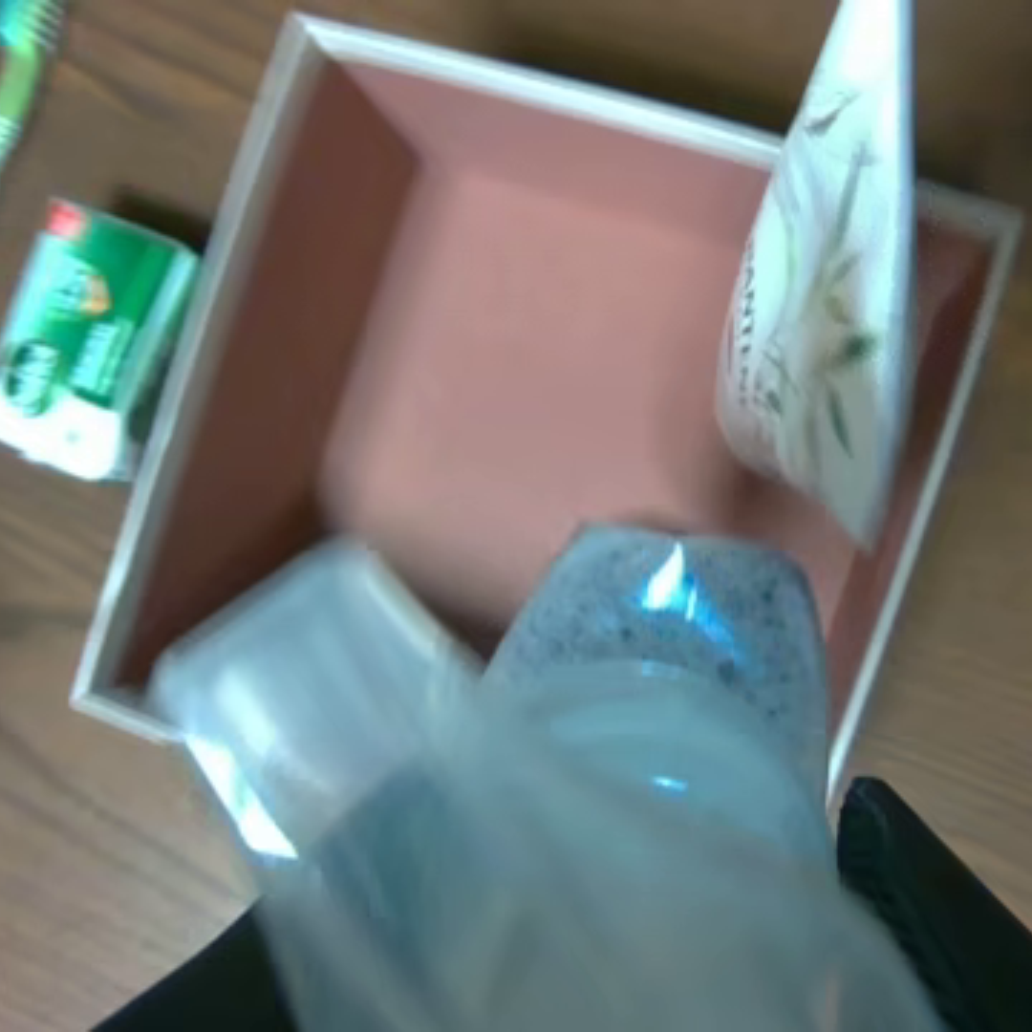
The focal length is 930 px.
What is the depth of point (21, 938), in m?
0.343
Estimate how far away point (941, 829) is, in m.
0.302
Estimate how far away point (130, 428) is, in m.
0.318
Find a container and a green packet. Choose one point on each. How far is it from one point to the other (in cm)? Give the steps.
Container: at (442, 385), depth ≈ 32.7 cm
Green packet: at (73, 376), depth ≈ 31.3 cm
Difference across the image ≈ 12.3 cm
Depth difference = 32.7 - 31.3 = 1.4 cm
Total distance = √(difference across the image² + depth difference²) = √(12.3² + 1.4²) = 12.4 cm
